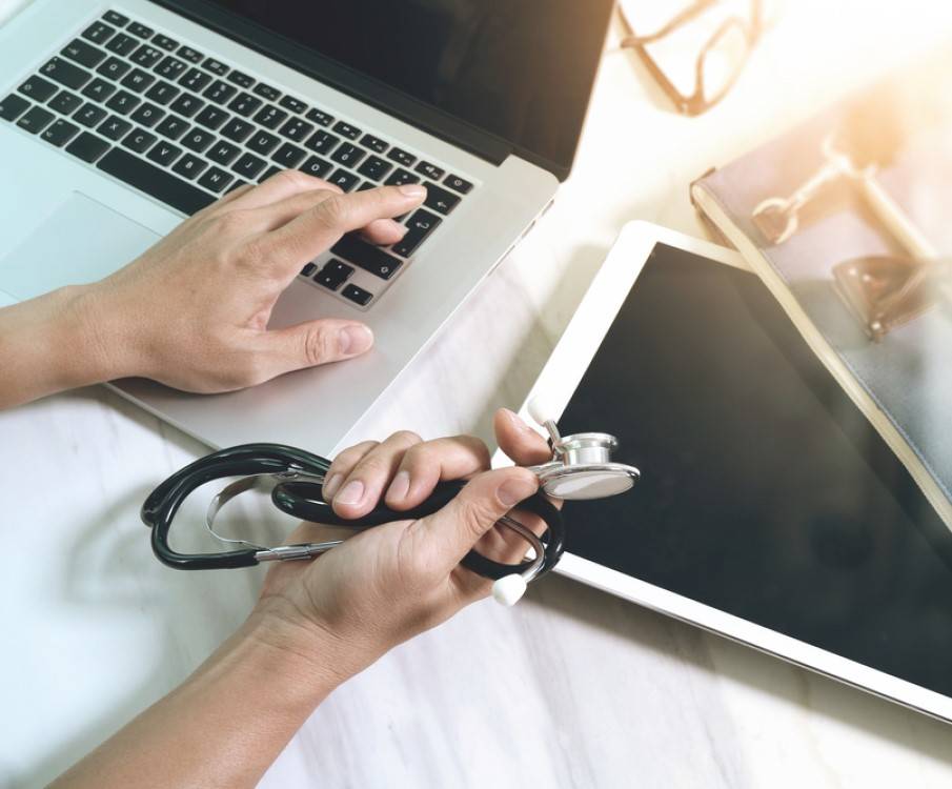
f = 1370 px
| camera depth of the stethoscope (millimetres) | 639 |
